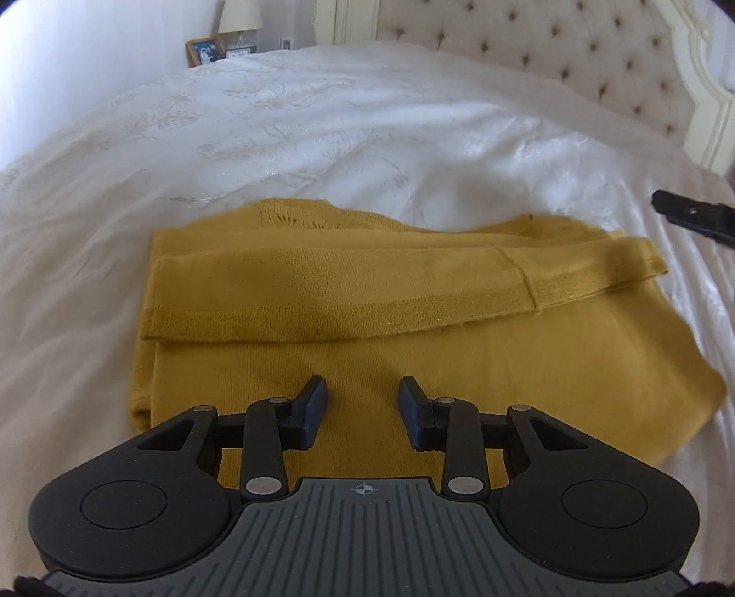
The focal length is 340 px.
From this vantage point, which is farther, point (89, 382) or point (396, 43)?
point (396, 43)

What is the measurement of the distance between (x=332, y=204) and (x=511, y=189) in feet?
0.626

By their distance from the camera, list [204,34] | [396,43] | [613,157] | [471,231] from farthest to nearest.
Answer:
[204,34]
[396,43]
[613,157]
[471,231]

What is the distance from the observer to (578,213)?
32.0 centimetres

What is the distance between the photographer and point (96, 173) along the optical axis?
256mm

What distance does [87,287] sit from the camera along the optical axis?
0.556 feet

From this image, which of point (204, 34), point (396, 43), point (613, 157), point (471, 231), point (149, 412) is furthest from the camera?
point (204, 34)

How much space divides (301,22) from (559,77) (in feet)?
3.479

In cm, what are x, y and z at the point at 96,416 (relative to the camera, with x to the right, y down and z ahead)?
(-12.6, 5.2, 11.8)

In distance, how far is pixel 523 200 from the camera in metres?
0.306

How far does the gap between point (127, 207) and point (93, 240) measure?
0.142ft

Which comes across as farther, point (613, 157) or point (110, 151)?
point (613, 157)

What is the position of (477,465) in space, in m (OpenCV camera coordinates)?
(0.025, 0.035, 0.067)

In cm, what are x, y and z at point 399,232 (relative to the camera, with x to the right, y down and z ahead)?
(2.3, -4.8, 21.7)

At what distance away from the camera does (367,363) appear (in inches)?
5.78

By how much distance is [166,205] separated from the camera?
0.748 ft

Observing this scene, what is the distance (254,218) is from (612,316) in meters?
0.256

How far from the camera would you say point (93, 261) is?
18.3 centimetres

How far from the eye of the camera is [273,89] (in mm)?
443

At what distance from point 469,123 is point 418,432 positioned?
0.459 m

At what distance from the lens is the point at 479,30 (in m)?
0.845

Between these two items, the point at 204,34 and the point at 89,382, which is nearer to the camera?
the point at 89,382

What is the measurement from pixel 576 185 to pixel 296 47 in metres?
1.397
